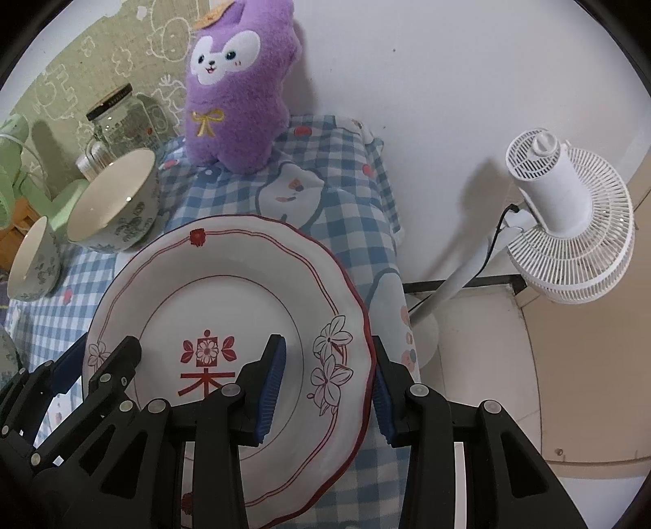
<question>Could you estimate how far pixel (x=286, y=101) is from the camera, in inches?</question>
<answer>It's 11.3 inches away.</answer>
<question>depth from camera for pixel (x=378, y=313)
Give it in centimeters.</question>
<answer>Its depth is about 17.5 centimeters.</answer>
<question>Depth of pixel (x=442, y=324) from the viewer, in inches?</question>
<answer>Somewhere near 35.7 inches.</answer>
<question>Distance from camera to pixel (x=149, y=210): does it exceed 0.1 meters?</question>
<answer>yes</answer>
